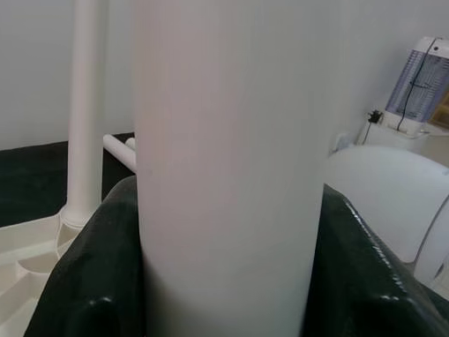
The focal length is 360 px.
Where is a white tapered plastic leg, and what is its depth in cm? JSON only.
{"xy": [236, 28], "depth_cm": 5.3}
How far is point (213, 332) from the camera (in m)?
0.061
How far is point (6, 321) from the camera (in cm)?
31.9
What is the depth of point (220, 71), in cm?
5.4
